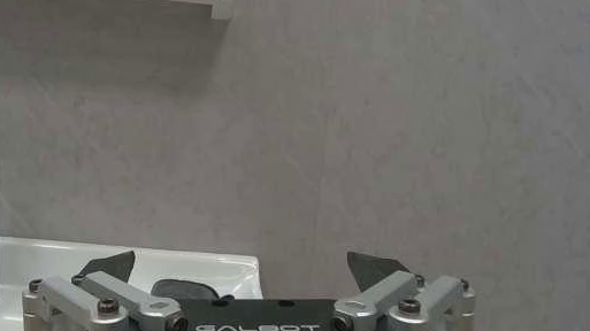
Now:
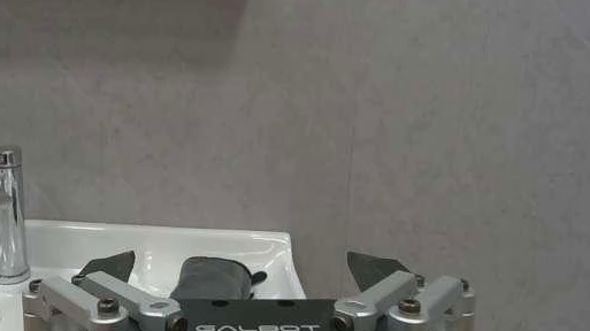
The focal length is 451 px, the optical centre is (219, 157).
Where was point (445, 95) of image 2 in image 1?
[408, 130]
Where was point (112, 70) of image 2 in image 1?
[90, 92]
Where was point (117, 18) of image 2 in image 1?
[98, 42]
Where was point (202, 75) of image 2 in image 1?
[179, 101]
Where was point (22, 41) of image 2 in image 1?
[1, 59]
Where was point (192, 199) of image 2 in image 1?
[165, 221]
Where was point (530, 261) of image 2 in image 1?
[482, 288]
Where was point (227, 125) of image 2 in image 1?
[201, 150]
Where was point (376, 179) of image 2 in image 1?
[342, 207]
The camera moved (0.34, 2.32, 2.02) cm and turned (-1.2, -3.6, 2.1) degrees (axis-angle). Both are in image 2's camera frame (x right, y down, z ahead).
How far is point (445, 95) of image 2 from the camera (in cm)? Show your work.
Match in image 1: (408, 130)
Lens distortion: small
With the camera's turn undone = (408, 130) rotated by (1.2, 3.6, -2.1) degrees = (441, 112)
Shift in y = 112 − 95 = 17 px
Pixels from centre = 112 − 157 = -45 px
Depth = (focal length × move down − pixels from centre × move ahead) / shift = (451 × 2.32 − (-45) × 2.02) / 17 = (1046.32 − (-90.9)) / 17 = 1137.22 / 17 = 66.9 cm
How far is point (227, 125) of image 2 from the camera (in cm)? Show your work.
Match in image 1: (201, 150)
Lens distortion: small
With the camera's turn undone = (201, 150) rotated by (1.2, 3.6, -2.1) degrees = (229, 141)
Shift in y = 141 − 125 = 16 px
Pixels from centre = 141 − 157 = -16 px
Depth = (focal length × move down − pixels from centre × move ahead) / shift = (451 × 2.32 − (-16) × 2.02) / 16 = (1046.32 − (-32.32)) / 16 = 1078.64 / 16 = 67.4 cm
